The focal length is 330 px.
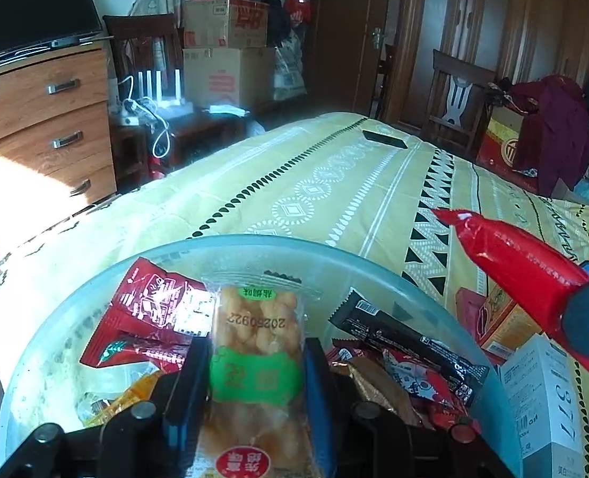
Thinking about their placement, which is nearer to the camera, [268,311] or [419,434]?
[419,434]

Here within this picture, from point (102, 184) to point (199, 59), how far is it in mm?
809

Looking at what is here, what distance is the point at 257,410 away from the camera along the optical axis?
0.087m

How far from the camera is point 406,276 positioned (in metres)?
0.490

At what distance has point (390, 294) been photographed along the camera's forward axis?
283 millimetres

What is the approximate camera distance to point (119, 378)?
16.7 centimetres

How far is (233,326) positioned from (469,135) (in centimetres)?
205.5

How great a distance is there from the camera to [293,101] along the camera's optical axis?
196.2 cm

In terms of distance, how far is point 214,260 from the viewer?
0.890 ft

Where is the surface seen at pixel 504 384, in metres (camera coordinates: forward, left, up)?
(0.260, -0.224, -0.140)

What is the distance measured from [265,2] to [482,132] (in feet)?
4.679

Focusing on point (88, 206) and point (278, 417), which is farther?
point (88, 206)

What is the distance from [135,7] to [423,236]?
61.80 inches

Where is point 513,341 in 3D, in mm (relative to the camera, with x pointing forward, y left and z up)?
(346, -298, -124)

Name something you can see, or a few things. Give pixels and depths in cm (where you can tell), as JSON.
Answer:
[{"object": "red sachet", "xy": [150, 305], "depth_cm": 20.7}, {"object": "flat red packet", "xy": [516, 257], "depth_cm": 8.1}, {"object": "white box", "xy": [545, 422]}, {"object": "long black bar", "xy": [410, 342], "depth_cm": 23.3}, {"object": "wide glass bowl", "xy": [389, 273]}, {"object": "yellow patterned bedspread", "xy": [336, 194], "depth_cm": 64.9}]

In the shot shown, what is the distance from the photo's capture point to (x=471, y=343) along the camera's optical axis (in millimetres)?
238

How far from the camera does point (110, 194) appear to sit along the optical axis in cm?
105.7

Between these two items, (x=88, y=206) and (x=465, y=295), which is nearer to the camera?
(x=465, y=295)
